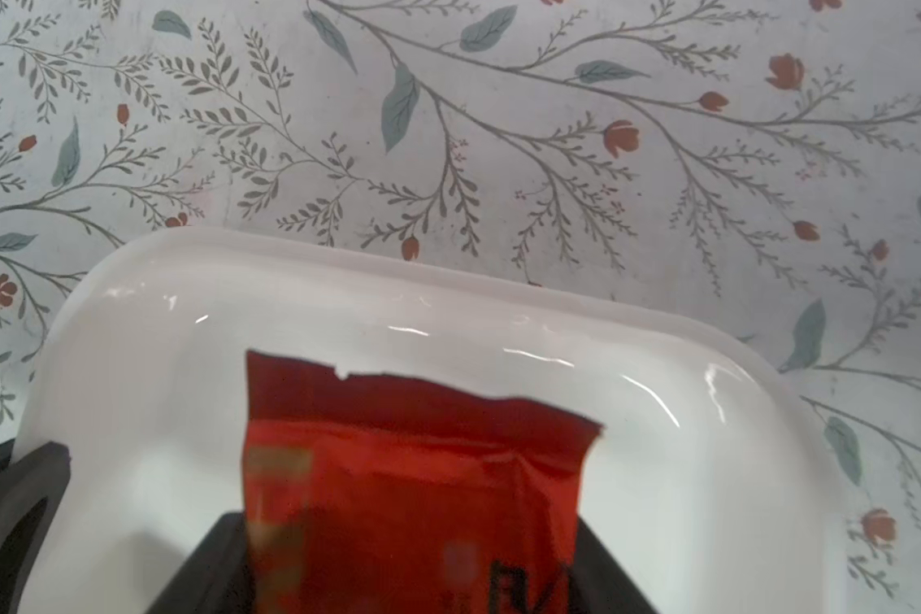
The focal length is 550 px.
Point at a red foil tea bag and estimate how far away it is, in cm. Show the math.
Position in the image: (407, 484)
Edges: (249, 542), (572, 557)
Size in pixels = sqrt((572 - 249)^2 + (557 - 542)^2) = 323 px
True size ≈ 4.9 cm
Depth = focal length * true size / size in pixels = 550 * 4.9 / 323 = 8.3 cm
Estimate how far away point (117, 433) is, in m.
0.222
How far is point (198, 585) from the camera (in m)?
0.076
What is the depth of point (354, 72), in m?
0.261
